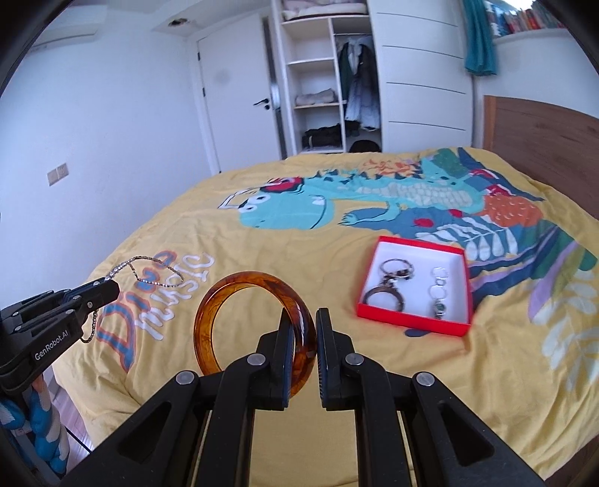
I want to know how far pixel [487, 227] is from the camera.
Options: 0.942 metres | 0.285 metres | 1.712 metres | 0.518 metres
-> 0.518 metres
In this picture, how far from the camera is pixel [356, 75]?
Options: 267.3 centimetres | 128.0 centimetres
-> 128.0 centimetres
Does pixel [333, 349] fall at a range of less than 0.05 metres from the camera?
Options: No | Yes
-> No
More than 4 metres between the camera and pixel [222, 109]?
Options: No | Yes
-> No
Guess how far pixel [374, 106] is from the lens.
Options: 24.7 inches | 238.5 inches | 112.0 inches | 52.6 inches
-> 52.6 inches
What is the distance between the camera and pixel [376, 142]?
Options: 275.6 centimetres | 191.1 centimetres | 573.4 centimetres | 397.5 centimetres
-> 191.1 centimetres
